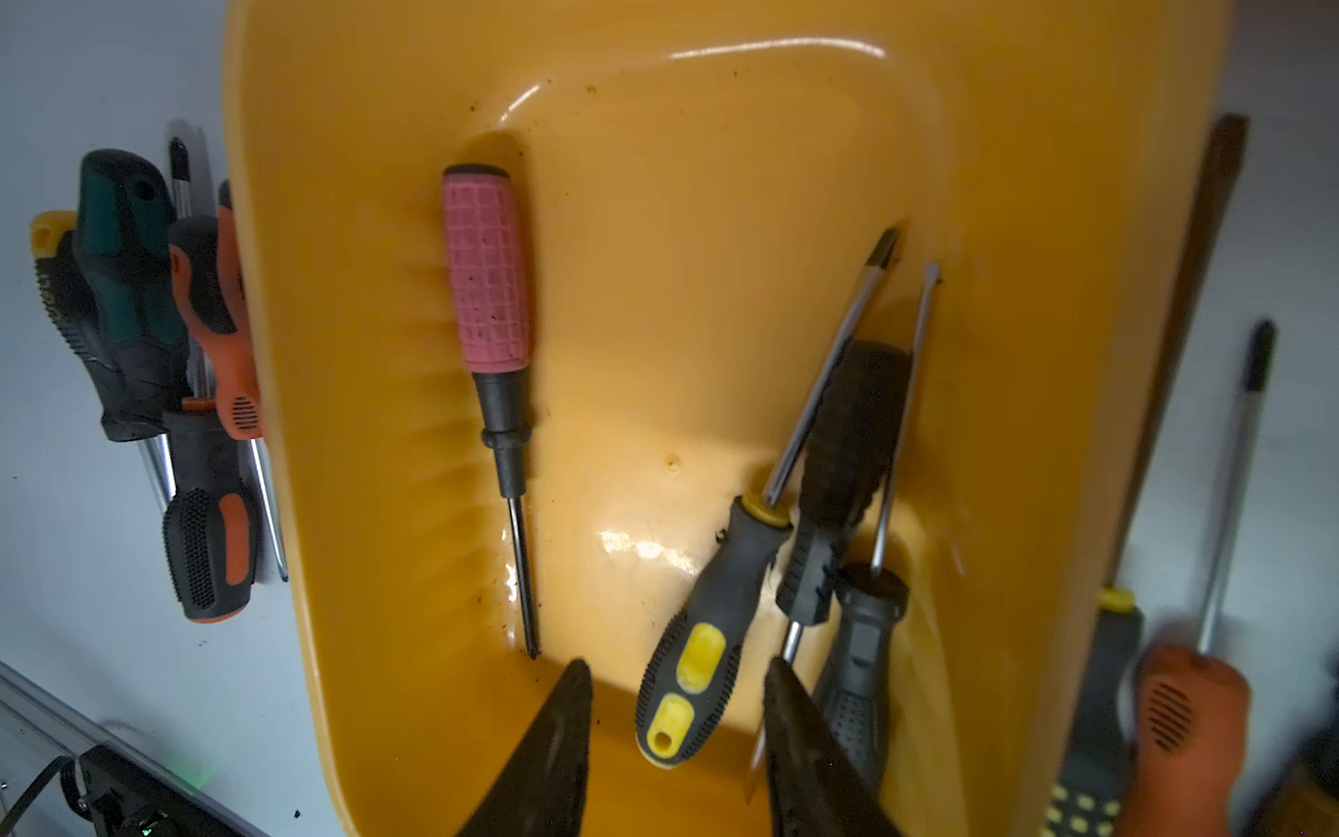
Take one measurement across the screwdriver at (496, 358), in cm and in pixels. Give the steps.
Real size ≈ 15.8 cm
Edge pixels: (474, 164), (530, 657)
Size in pixels = sqrt((530 - 474)^2 + (657 - 164)^2) = 496 px
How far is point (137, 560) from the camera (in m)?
0.276
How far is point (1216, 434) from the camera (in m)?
0.107
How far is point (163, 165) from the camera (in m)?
0.204
